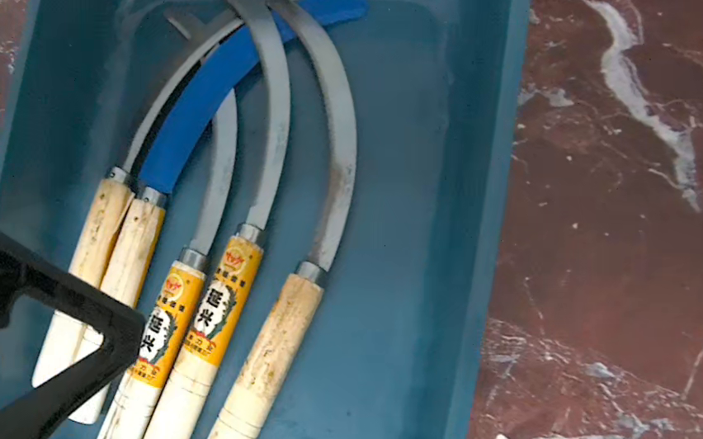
**Question:** Farther one, the spot at (25, 416) or the spot at (140, 169)?
**Answer:** spot at (140, 169)

**Question:** The spot at (245, 233) — depth, in millimetres? Leave out the unit.
**Answer:** 312

**Question:** what depth is the spot at (582, 247) at
Use millimetres. Leave out the unit.
**Answer:** 330

**Question:** Along the viewing direction, how far away is the spot at (250, 131), in millimetres? Leave out the unit.
**Answer:** 347

**Question:** Out of the spot at (488, 288) and the spot at (307, 54), which one is the farther away?
**Answer:** spot at (307, 54)

**Question:** How far apart are the spot at (140, 169) and the spot at (25, 416) in real space, point to point, in millimetres? Leave out the unit.
**Answer:** 240

